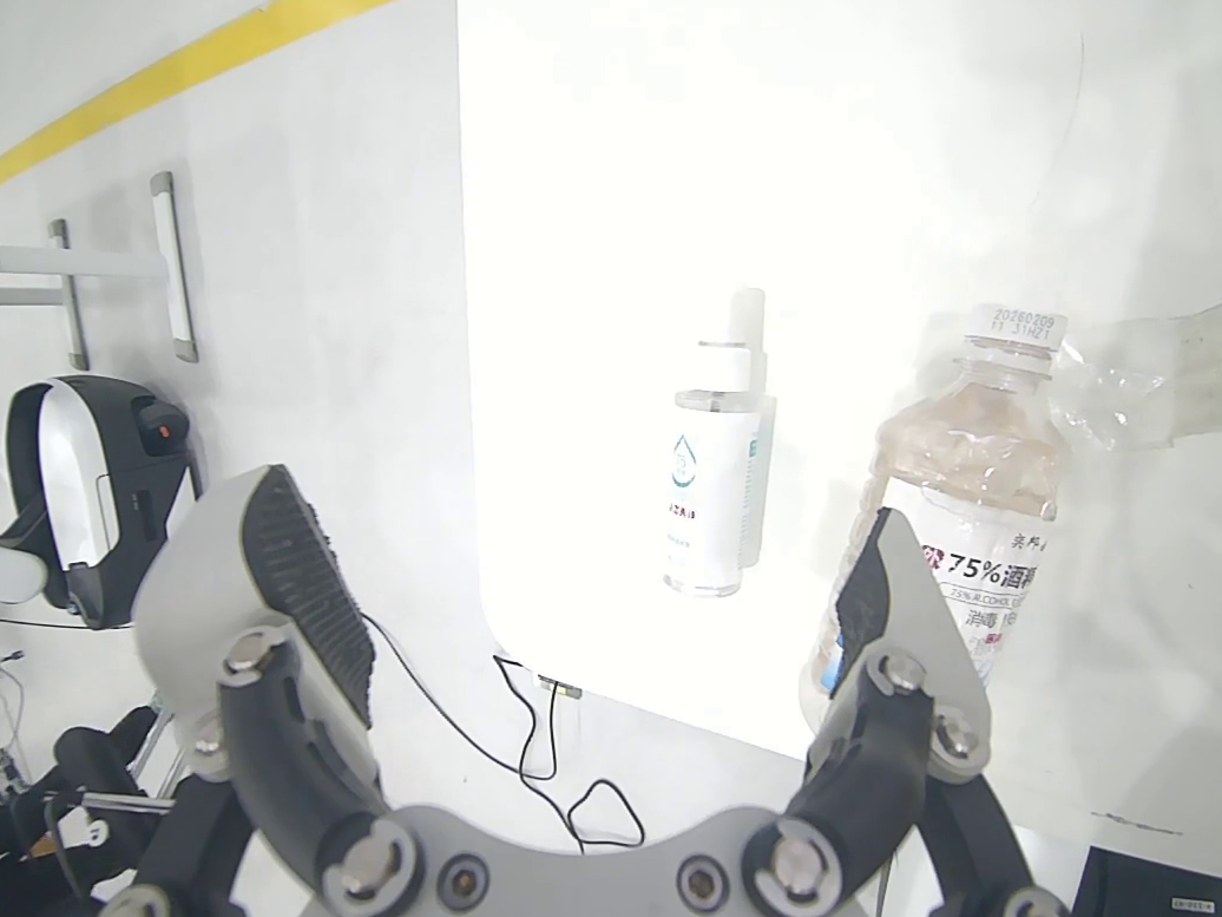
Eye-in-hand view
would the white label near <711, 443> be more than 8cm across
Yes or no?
no
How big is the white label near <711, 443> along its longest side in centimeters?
approx. 8.0cm
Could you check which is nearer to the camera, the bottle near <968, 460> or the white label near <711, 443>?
the bottle
